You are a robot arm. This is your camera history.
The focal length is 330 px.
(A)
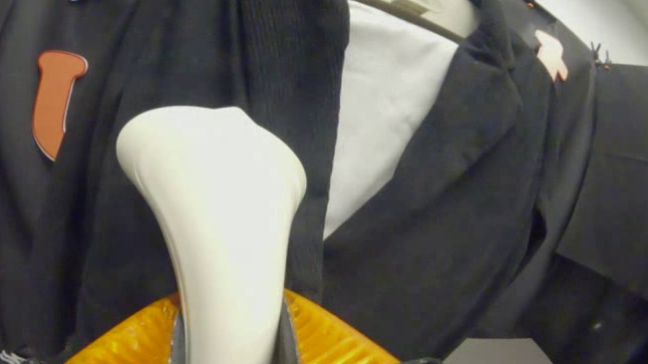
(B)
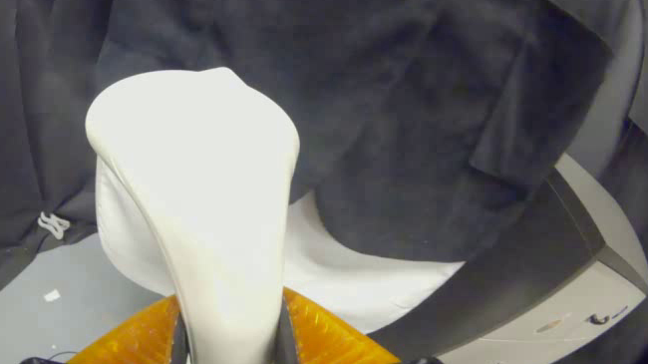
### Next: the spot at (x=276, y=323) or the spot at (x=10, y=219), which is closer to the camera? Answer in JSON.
{"result": "spot at (x=276, y=323)"}

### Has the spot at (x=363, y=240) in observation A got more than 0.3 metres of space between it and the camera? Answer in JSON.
{"result": false}

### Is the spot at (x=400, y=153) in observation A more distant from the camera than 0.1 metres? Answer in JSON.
{"result": true}

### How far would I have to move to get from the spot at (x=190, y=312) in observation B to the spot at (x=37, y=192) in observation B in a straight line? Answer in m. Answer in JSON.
{"result_m": 1.223}

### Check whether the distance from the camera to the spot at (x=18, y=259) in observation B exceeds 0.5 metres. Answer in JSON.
{"result": true}

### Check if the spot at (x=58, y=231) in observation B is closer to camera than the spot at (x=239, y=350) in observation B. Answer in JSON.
{"result": false}

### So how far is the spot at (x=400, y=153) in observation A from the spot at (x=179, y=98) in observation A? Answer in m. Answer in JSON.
{"result_m": 0.140}

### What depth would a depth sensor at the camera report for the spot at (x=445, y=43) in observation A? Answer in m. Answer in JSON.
{"result_m": 0.208}

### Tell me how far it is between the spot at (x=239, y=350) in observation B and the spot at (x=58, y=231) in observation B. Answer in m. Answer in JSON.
{"result_m": 1.326}

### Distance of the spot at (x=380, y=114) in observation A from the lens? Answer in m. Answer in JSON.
{"result_m": 0.197}

